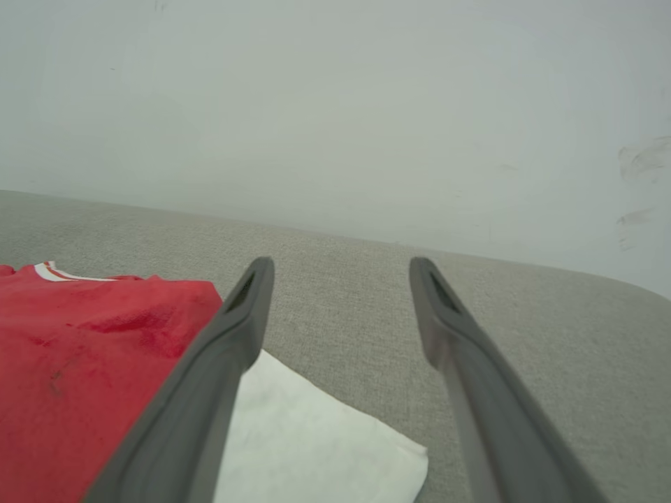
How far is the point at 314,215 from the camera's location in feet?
2.027

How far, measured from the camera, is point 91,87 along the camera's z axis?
1.913ft

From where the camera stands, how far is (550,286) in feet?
1.206

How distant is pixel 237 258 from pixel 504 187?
0.424m

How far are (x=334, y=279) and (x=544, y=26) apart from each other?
0.432m

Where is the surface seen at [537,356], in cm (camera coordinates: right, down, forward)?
(16.0, 8.3, 26.7)

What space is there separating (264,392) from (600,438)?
0.217 meters

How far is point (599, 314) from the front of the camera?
0.329 m

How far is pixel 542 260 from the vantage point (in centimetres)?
57.6

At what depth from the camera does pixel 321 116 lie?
53.4 cm

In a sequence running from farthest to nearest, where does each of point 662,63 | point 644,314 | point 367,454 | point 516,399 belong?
point 662,63
point 644,314
point 367,454
point 516,399

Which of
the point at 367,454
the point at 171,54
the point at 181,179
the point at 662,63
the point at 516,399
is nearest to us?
the point at 516,399

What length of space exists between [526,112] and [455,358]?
52.2cm

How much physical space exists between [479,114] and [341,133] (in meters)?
0.207

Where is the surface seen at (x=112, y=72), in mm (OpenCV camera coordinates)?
(-379, -305, 564)

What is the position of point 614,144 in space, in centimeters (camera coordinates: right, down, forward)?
(40.2, -15.4, 47.6)

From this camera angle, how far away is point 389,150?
53.9 centimetres

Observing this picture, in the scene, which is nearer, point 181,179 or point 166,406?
point 166,406

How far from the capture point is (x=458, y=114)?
0.497 m

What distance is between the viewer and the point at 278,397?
0.212 metres

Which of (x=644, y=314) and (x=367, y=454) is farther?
(x=644, y=314)

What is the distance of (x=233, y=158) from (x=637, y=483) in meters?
0.618

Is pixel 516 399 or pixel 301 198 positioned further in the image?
pixel 301 198
